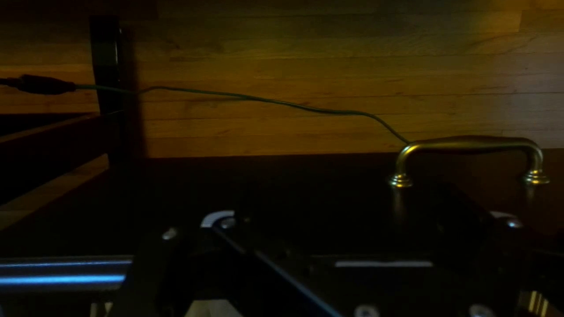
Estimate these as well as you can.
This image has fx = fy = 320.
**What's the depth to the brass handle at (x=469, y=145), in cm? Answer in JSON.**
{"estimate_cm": 22.4}

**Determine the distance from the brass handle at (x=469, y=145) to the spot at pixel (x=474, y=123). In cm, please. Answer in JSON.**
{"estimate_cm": 107.7}

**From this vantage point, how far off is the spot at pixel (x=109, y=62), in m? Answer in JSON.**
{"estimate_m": 0.931}

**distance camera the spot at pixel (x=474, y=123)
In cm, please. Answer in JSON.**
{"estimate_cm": 114.5}

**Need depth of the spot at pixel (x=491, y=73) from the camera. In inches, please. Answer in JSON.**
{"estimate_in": 43.3}

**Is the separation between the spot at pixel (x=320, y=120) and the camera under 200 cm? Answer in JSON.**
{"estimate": true}

